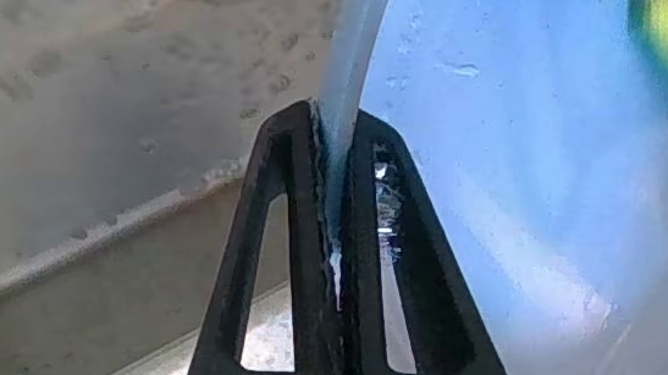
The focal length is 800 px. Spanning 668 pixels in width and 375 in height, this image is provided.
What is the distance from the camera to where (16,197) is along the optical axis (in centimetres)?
45.6

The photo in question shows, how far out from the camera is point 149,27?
48.9 centimetres

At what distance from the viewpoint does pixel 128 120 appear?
483 millimetres

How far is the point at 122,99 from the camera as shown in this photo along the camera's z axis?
48.1 cm
